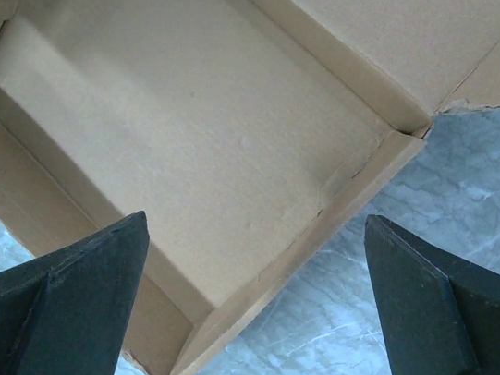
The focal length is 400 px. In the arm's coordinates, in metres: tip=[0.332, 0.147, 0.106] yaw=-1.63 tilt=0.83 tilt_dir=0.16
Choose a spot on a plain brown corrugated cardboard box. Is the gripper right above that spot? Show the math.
Plain brown corrugated cardboard box: at (164, 97)
Going straight down, the gripper lands at: (299, 194)
Gap right in the picture ≈ -0.086 m
Gap up in the picture ≈ 0.061 m
Picture right, in the arm's axes = (cos(yaw), sin(yaw)) = (cos(-1.63), sin(-1.63)) = (-0.059, -0.998)
Picture up, in the arm's axes = (-sin(yaw), cos(yaw)) = (0.998, -0.059)
Move = gap right × picture right + gap up × picture up = -0.086 × (-0.059, -0.998) + 0.061 × (0.998, -0.059) = (0.066, 0.082) m
New position = tip + move = (0.332, 0.147) + (0.066, 0.082) = (0.398, 0.229) m
Length of the move = √(0.066² + 0.082²) = 0.105 m
Lined up (within 0.02 m)? 0.105 ≥ 0.02, so no
